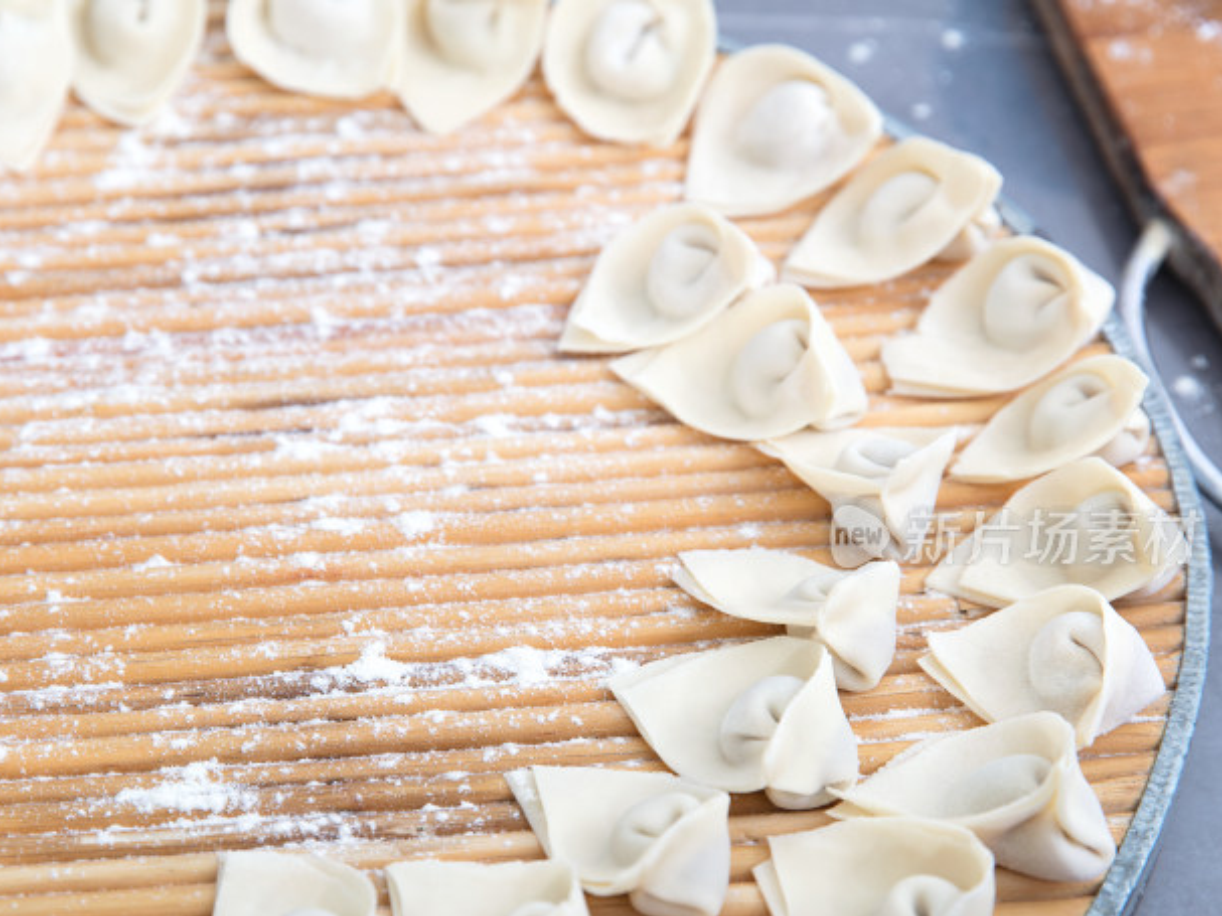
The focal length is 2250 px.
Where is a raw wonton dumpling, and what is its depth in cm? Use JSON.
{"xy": [1001, 796], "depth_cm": 53.1}
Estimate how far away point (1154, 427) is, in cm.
61.7
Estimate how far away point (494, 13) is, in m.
0.701
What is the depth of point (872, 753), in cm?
55.5
